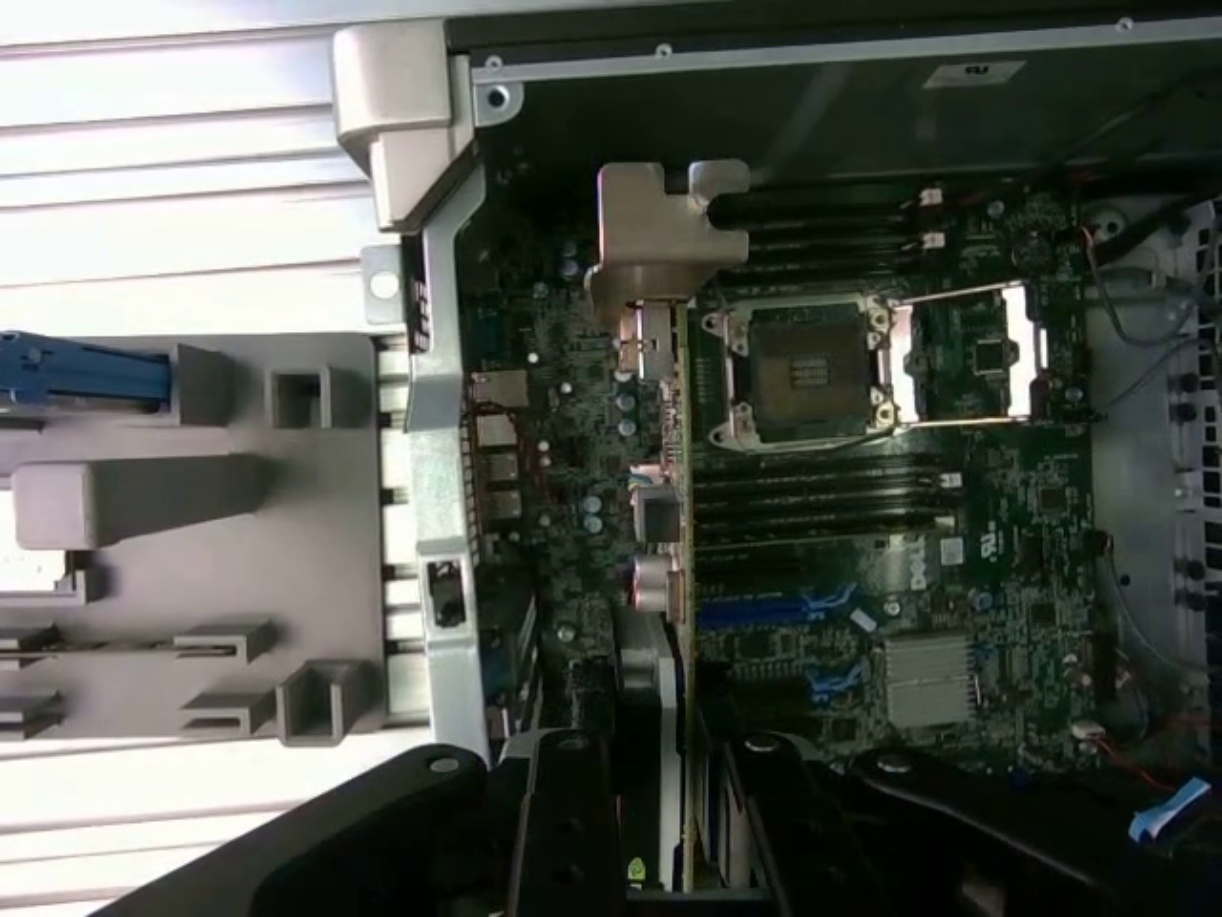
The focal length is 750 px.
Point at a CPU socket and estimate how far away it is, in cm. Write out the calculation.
Position in the image: (804, 354)
Endpoints: (726, 378), (886, 367)
Apparent size = sqrt((886 - 726)**2 + (378 - 367)**2) = 160 px
Real size ~ 7.9 cm
Depth = focal length * real size / apparent size = 750 * 7.9 / 160 = 37.0 cm
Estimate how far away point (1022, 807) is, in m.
0.09
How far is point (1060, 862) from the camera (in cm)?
7.9
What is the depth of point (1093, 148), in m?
0.33
